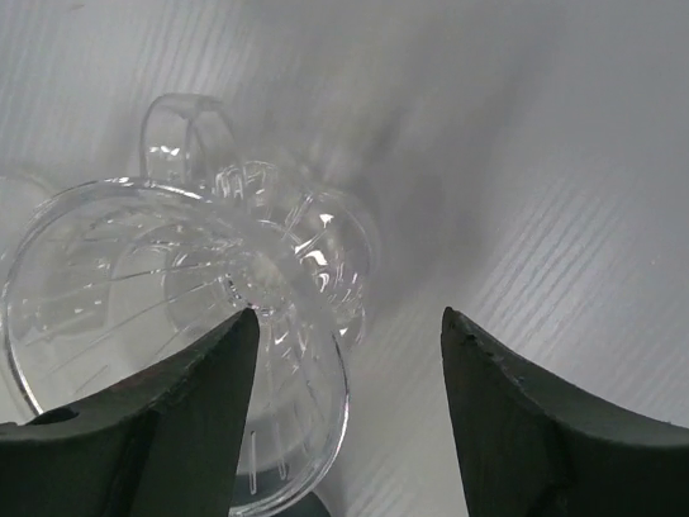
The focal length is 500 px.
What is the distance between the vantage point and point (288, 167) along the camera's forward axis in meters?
0.20

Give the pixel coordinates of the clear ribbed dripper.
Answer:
(172, 312)

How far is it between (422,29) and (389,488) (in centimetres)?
19.9

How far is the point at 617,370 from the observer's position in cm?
19.2

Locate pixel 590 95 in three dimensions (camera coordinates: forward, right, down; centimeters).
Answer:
(16.5, 8.4, -5.6)

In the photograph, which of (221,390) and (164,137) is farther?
(164,137)

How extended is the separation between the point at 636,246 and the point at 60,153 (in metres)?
0.24

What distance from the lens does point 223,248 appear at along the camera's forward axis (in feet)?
0.70

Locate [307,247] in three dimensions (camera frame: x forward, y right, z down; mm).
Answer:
(205, -15, -4)

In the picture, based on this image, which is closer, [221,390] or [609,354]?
[221,390]

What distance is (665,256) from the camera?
17.5 centimetres

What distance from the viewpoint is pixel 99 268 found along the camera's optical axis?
22.6cm

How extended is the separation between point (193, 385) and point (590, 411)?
0.07m

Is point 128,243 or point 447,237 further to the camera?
point 128,243

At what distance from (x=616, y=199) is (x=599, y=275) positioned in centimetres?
2.9

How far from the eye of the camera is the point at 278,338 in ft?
0.72

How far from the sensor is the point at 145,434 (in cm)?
6.9

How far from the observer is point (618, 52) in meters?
0.16
